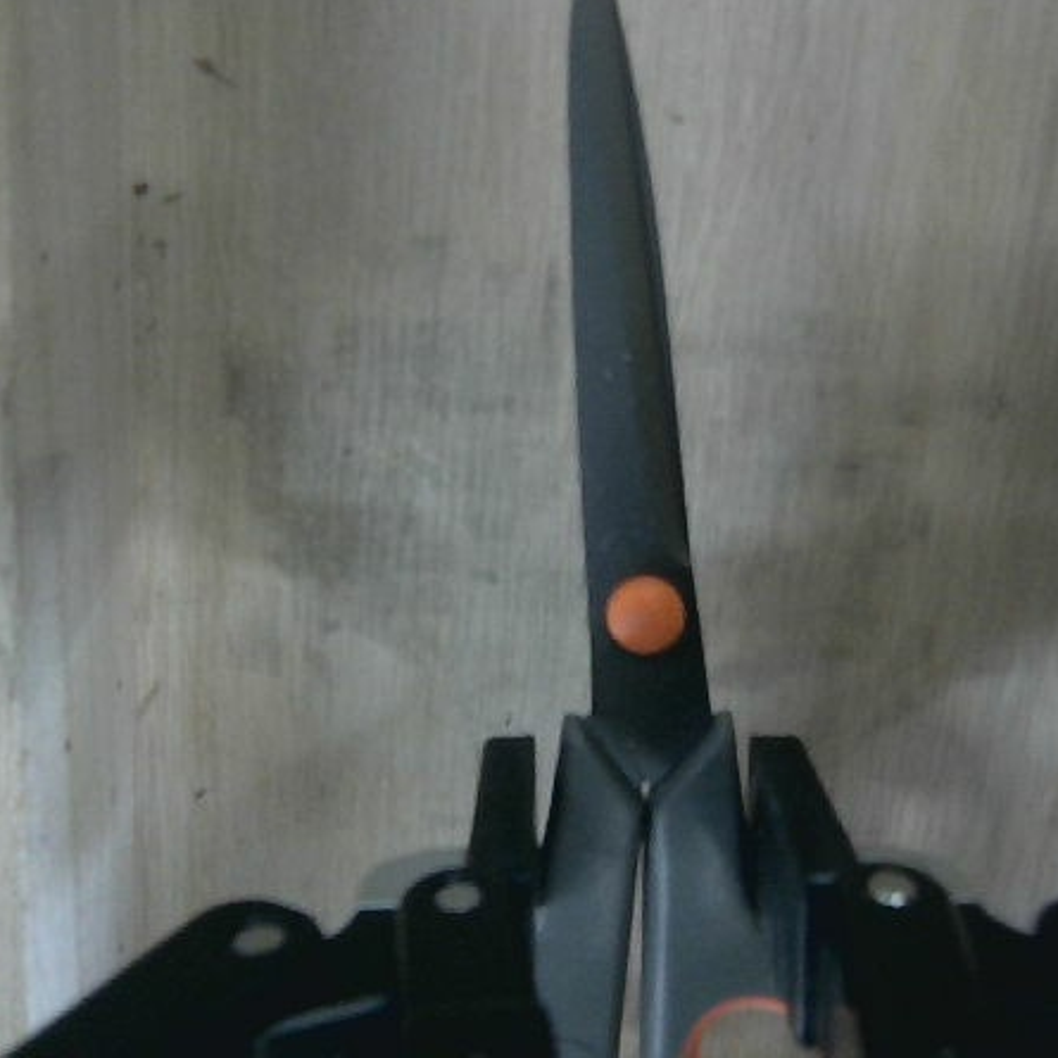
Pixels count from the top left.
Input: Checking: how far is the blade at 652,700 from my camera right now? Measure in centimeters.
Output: 14.6 centimeters
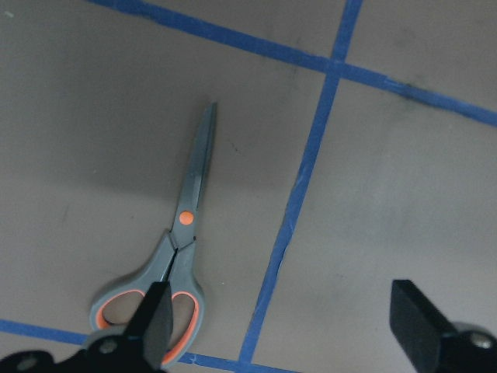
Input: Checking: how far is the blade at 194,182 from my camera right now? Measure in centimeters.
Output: 23.9 centimeters
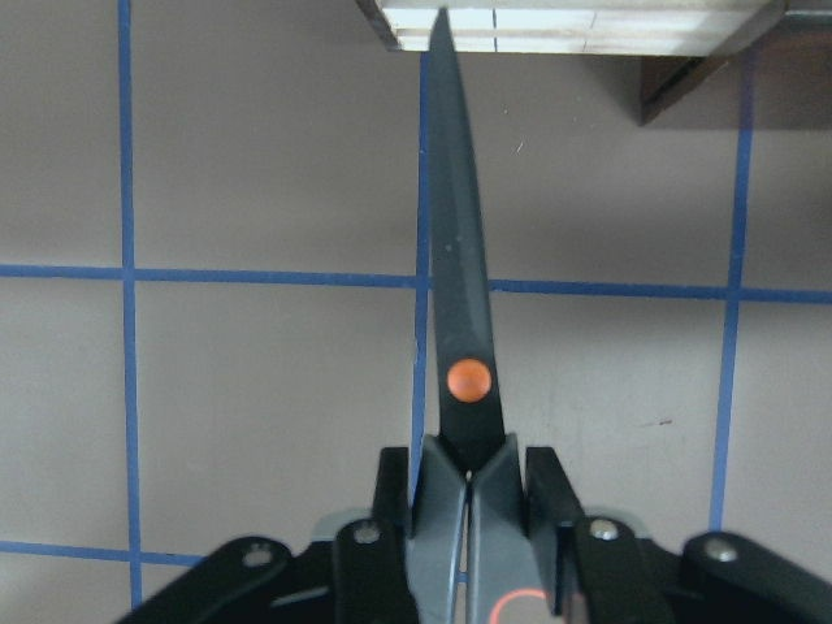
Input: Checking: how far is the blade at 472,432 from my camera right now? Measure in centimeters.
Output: 14.4 centimeters
